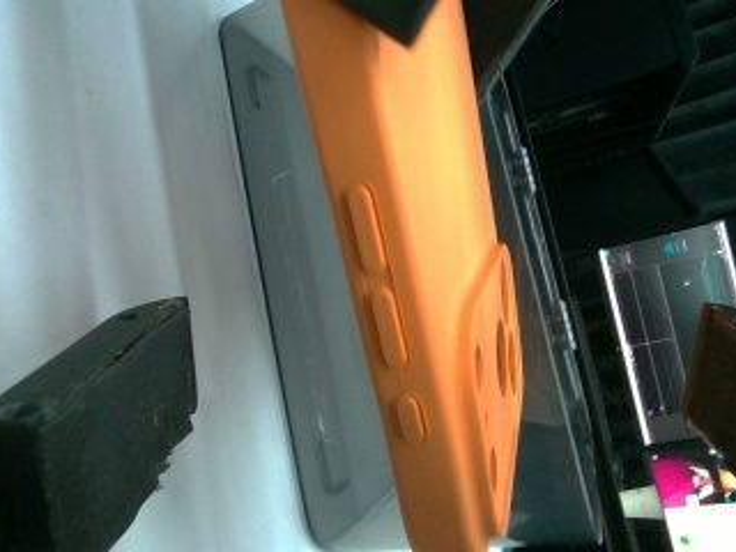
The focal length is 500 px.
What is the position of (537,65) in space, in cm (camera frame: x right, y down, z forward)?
(44.7, -55.7, 129.9)

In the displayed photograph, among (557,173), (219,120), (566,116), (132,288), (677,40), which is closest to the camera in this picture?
(132,288)

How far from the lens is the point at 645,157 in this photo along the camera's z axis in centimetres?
155.8

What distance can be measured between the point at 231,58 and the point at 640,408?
61.17 inches

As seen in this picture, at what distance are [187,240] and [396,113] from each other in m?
0.116

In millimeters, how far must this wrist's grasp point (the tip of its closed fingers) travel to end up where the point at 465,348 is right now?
33

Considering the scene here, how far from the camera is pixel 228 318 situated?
0.174m

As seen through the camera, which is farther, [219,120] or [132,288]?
[219,120]

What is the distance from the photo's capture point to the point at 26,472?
0.049 metres

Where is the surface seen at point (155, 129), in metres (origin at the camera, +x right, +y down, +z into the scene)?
(-0.069, -0.047, 0.164)

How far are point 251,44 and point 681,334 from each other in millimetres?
1510

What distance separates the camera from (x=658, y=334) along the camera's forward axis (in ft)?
4.585

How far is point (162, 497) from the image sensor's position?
13.4cm

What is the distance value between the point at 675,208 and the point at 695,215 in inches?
2.88

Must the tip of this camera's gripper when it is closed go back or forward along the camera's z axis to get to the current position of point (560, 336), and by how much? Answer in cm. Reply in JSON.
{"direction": "forward", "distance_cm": 3.5}

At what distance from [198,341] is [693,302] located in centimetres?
154.4

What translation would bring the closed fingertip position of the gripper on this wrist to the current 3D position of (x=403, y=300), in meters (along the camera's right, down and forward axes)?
(-0.008, -0.003, -0.041)

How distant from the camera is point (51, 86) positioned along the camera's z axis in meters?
0.134

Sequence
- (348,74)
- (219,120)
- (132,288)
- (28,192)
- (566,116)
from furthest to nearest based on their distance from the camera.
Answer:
1. (566,116)
2. (219,120)
3. (132,288)
4. (28,192)
5. (348,74)

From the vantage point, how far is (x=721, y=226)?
4.342 ft

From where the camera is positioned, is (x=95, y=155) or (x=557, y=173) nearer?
(x=95, y=155)

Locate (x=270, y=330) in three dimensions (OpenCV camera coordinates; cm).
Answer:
(-3.7, 2.1, 19.5)

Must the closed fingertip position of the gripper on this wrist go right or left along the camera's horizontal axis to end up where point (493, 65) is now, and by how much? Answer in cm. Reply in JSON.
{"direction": "right", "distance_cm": 1.8}

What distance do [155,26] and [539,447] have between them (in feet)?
0.620

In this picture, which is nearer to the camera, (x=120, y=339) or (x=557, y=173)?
(x=120, y=339)

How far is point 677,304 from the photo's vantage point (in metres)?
1.373

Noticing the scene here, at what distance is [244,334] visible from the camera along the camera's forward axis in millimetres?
180
